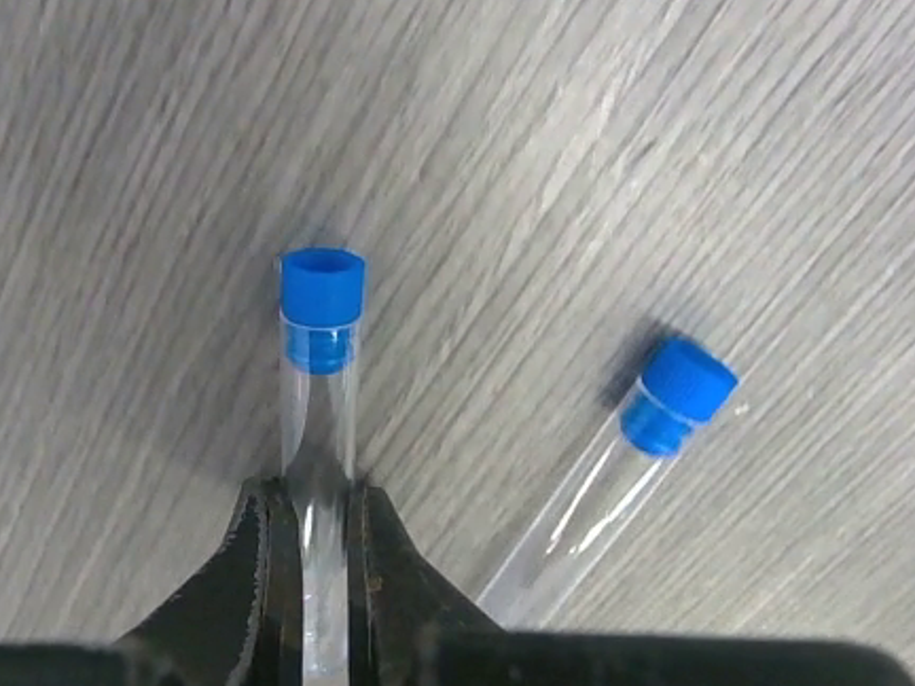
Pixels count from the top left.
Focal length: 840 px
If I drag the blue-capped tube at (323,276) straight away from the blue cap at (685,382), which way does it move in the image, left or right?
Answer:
left
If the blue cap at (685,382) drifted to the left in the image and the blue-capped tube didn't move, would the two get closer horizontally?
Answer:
yes
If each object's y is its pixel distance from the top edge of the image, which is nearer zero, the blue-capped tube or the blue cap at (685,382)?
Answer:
the blue-capped tube
